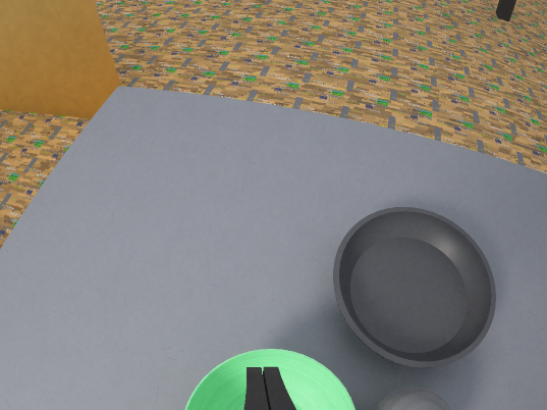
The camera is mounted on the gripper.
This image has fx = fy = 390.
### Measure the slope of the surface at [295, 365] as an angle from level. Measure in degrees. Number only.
75

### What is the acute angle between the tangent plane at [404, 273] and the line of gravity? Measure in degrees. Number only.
90

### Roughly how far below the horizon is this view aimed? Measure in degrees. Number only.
53

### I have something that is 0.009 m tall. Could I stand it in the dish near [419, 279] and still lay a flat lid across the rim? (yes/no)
Yes.

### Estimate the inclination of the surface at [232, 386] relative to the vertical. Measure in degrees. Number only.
33

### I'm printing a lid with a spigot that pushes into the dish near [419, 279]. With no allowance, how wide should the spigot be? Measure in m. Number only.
0.125

